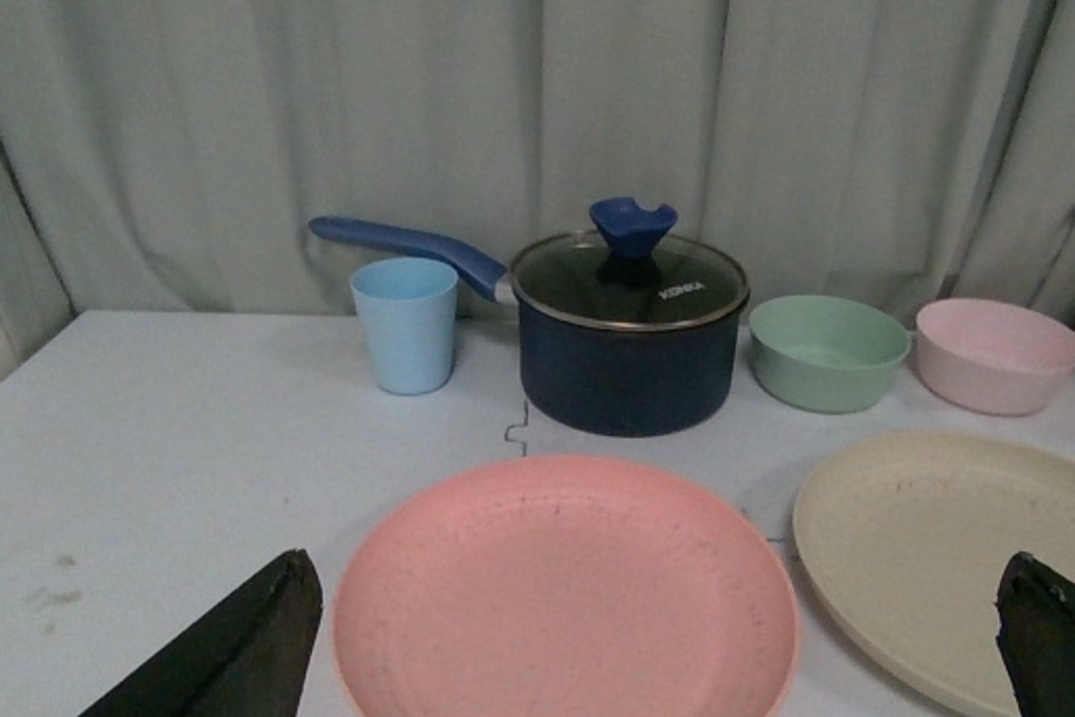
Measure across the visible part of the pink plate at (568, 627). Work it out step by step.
Actual size ≈ 21.8 cm
Edges: (334, 635), (797, 635)
Size in pixels = 797 − 334 = 463 px
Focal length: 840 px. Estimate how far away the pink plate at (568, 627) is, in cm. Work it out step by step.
Distance = focal length × actual size / size in pixels = 840 × 21.8 / 463 = 39.6 cm
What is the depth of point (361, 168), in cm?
63.3
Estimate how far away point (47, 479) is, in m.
0.533
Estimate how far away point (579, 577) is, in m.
0.460
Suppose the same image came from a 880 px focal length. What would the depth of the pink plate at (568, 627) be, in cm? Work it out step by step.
Distance = focal length × actual size / size in pixels = 880 × 21.8 / 463 = 41.4 cm
